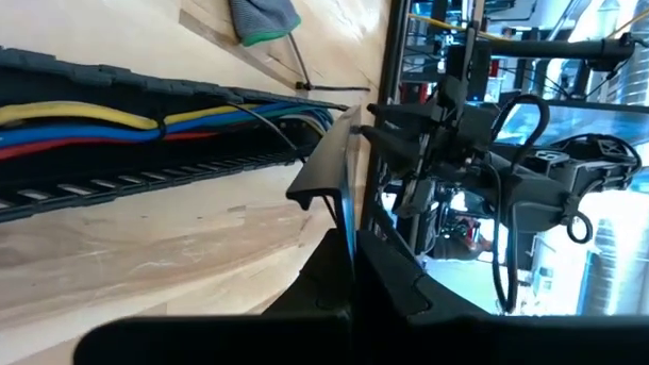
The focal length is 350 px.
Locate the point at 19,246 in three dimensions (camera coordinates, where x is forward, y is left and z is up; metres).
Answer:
(0.146, 0.132, -0.028)

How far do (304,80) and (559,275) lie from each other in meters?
4.365

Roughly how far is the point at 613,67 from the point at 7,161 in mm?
1283

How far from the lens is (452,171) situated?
0.395 meters

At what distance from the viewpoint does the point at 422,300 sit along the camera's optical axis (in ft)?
0.205

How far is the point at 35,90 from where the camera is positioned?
137mm

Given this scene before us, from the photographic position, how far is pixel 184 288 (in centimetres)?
24.7

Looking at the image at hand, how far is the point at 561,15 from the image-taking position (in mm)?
3943

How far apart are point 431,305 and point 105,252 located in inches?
7.33

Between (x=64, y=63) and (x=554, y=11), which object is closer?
(x=64, y=63)

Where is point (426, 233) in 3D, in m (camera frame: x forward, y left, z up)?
(1.075, -0.317, -0.160)

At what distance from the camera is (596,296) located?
11.413 ft

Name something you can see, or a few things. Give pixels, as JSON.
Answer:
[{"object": "cables", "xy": [97, 131]}]

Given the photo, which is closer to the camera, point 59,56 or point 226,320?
point 226,320

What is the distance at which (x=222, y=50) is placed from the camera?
0.816 ft

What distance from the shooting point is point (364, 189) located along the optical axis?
0.687 meters

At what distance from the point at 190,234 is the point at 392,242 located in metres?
0.527

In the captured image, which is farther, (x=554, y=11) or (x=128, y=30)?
(x=554, y=11)
